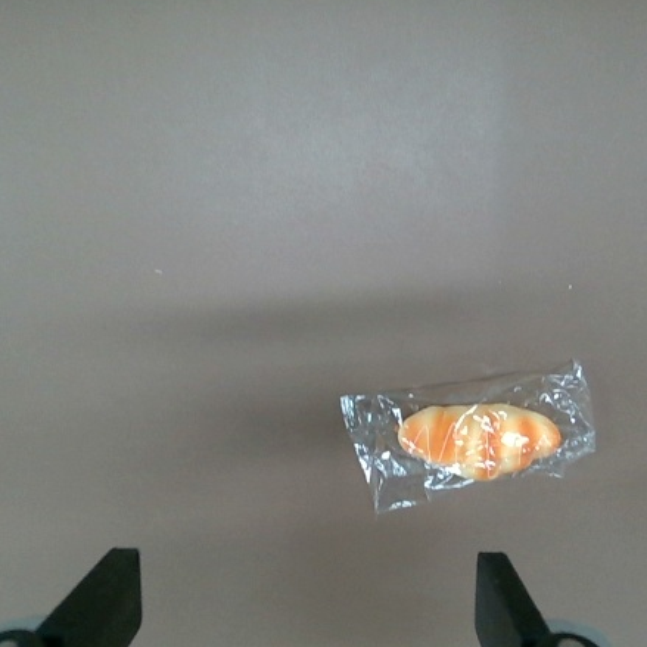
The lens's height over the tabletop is 45.7 centimeters.
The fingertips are 30.9 centimeters off the tabletop.
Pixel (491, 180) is 0.0 centimeters above the tabletop.
